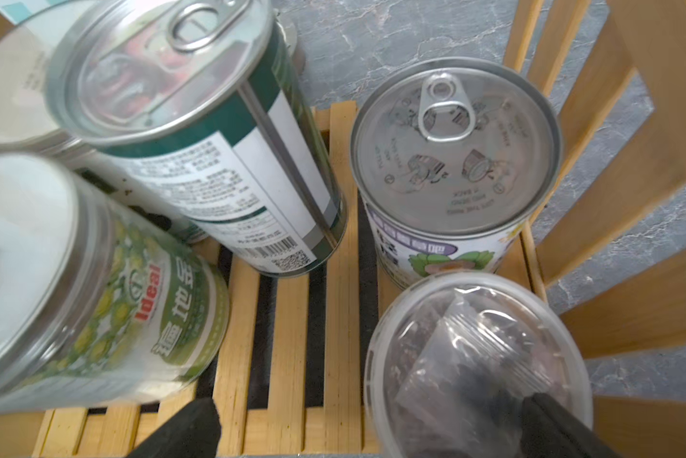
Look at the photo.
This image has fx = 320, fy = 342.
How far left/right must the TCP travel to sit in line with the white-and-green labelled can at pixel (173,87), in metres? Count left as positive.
+0.062

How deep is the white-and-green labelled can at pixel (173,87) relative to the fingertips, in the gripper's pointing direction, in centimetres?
4.8

